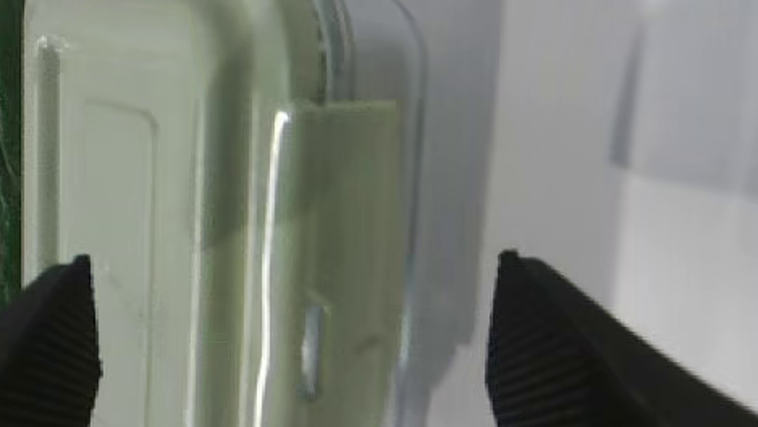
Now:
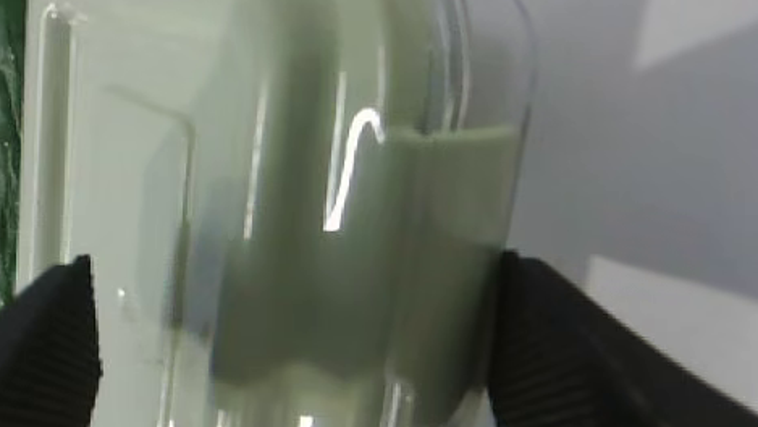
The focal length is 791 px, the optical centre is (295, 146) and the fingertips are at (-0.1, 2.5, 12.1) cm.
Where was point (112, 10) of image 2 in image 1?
[91, 37]
